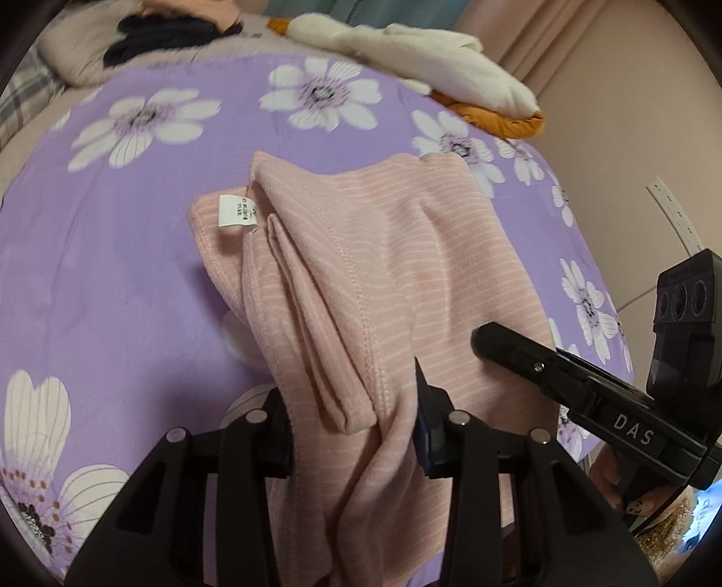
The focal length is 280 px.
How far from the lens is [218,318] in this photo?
0.588ft

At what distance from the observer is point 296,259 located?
0.10 m

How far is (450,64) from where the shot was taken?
46.2 centimetres

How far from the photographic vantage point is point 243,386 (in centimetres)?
16.2

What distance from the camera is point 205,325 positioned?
0.566 feet

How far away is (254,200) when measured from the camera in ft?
0.40

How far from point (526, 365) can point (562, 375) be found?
0.78 inches

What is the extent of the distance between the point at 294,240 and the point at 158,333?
5.34 inches

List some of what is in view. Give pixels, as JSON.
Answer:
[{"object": "wall", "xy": [632, 113]}, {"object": "purple flowered bedspread", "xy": [113, 280]}]

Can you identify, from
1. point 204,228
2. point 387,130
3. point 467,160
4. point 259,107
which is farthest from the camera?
point 467,160

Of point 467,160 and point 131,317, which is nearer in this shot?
point 131,317

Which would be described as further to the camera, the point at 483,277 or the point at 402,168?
the point at 402,168

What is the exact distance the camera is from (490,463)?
5.6 cm

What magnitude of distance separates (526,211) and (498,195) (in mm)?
108

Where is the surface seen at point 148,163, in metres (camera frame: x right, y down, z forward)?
(-0.244, -0.151, 0.220)

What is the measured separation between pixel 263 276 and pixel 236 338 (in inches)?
3.86

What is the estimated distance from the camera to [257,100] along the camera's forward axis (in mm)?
365

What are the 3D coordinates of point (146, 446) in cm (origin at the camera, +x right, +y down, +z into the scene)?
(-13.4, 9.3, 11.3)
